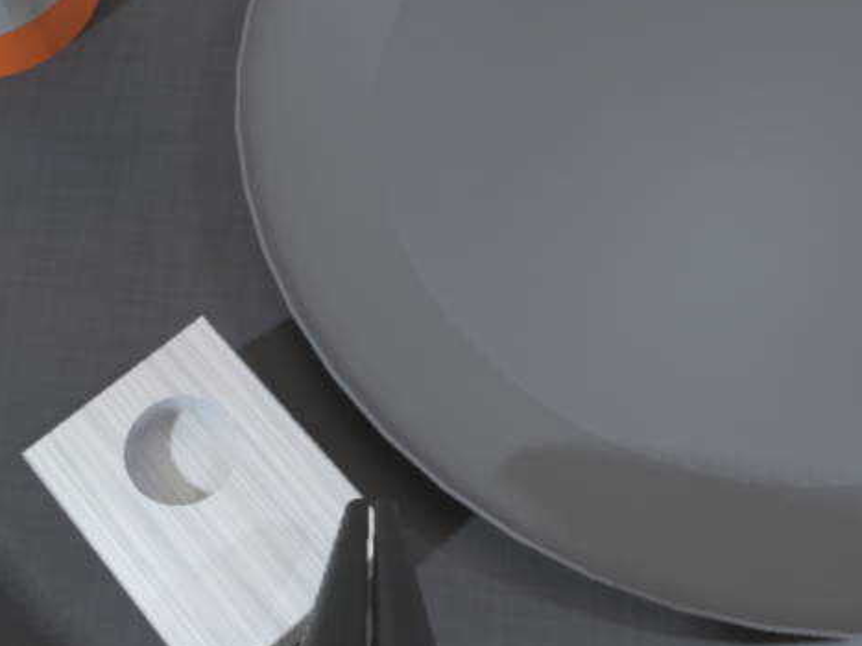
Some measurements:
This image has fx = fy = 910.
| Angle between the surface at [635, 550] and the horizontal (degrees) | 26 |
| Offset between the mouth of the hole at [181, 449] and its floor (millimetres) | 10 |
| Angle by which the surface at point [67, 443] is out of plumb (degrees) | 90 |
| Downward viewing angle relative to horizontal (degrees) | 67 |
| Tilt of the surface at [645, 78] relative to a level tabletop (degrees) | 0 |
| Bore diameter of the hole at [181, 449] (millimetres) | 24 |
